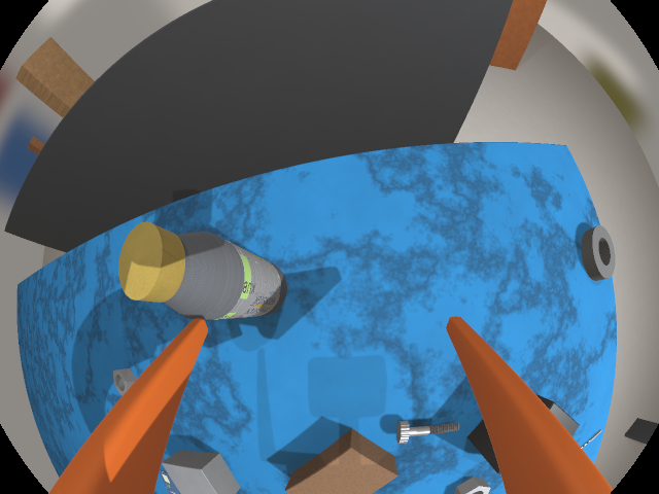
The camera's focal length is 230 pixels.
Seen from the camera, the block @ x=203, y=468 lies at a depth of 4.6 inches.
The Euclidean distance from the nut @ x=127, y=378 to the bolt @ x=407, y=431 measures 11.6 inches.
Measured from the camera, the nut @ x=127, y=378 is 6.5 inches away.
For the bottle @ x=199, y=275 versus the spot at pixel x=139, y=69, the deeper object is the spot at pixel x=139, y=69.
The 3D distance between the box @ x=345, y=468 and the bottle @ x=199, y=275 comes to 6.5 inches.
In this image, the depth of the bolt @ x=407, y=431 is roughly 5.0 inches.
